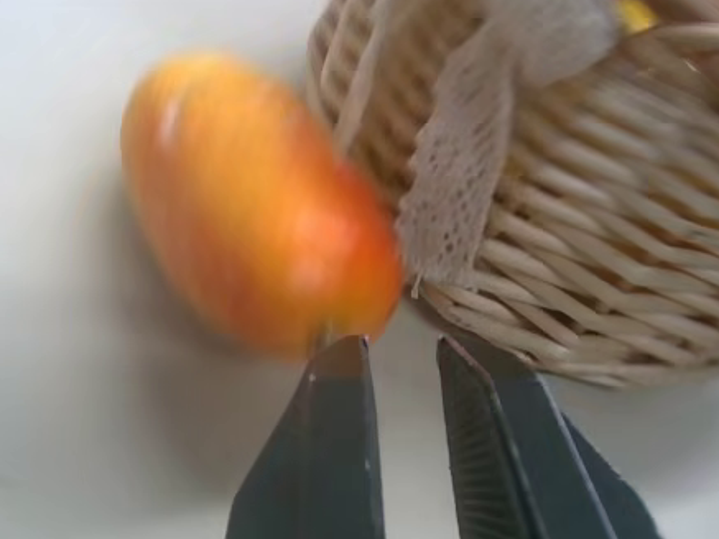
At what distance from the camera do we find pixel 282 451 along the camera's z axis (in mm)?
66

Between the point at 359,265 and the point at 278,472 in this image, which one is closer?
the point at 278,472

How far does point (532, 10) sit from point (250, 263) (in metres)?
0.075

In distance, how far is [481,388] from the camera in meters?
0.074

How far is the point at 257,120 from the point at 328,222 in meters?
0.033

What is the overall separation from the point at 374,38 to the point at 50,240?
0.351ft

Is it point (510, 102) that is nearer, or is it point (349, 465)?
point (349, 465)

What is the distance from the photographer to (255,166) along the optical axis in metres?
0.150

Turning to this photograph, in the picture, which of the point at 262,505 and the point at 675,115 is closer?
the point at 262,505

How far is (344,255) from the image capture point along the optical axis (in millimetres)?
147

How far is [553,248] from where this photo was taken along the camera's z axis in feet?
0.527

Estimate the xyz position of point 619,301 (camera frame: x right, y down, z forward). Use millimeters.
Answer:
(67, 9, 171)

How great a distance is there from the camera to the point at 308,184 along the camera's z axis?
153 millimetres

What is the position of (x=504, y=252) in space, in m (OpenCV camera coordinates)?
(0.036, -0.004, 0.163)

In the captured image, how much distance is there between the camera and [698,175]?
5.66 inches

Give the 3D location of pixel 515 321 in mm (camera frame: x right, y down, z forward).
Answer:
(42, 14, 178)

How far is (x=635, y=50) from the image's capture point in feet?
0.416

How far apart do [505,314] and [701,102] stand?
7.0 cm

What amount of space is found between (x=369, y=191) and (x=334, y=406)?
0.345 ft

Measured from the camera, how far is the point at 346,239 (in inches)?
5.89

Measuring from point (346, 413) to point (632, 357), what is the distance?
144 mm
